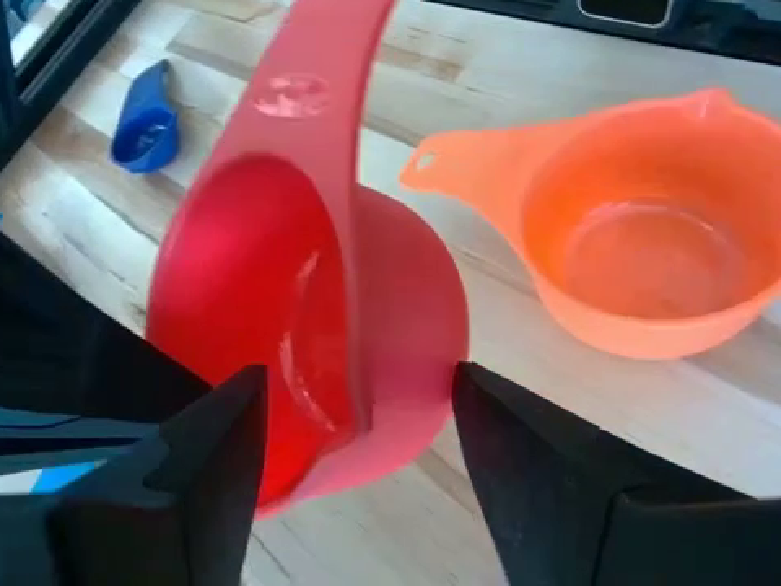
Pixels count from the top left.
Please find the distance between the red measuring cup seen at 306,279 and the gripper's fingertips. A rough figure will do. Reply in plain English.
4 centimeters, roughly.
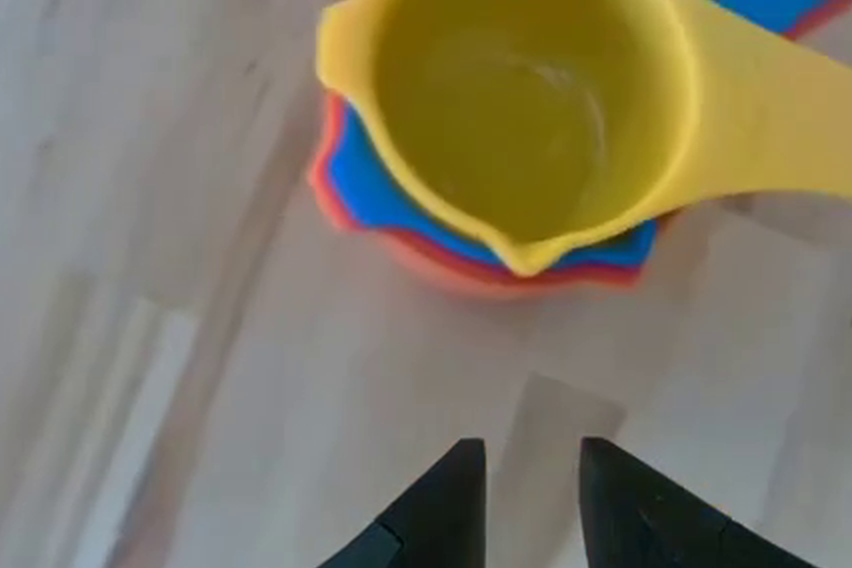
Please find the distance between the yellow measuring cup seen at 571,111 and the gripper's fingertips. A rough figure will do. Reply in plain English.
10 centimeters, roughly.
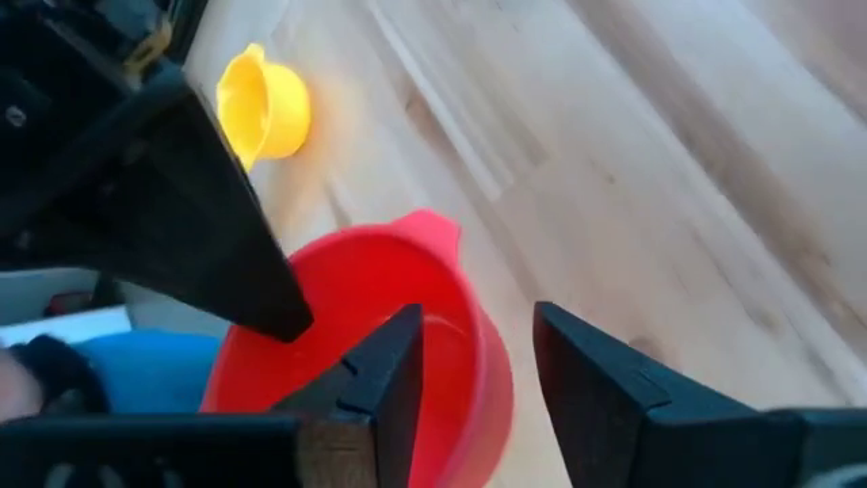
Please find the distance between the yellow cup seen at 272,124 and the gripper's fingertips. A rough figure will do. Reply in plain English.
24 centimeters, roughly.
